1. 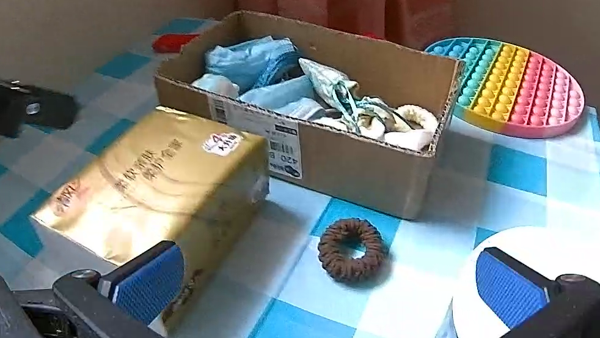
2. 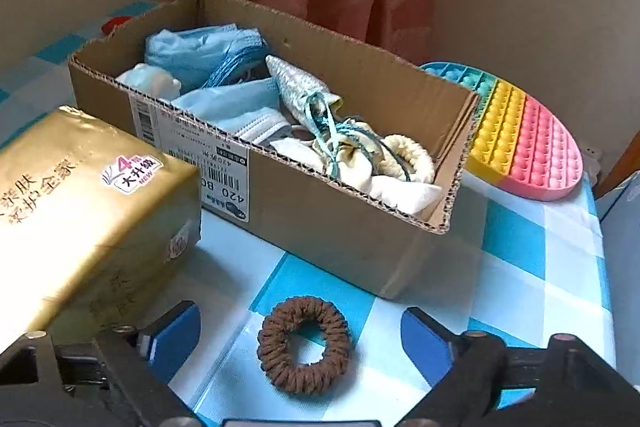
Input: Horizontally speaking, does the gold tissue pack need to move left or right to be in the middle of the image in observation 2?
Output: Right.
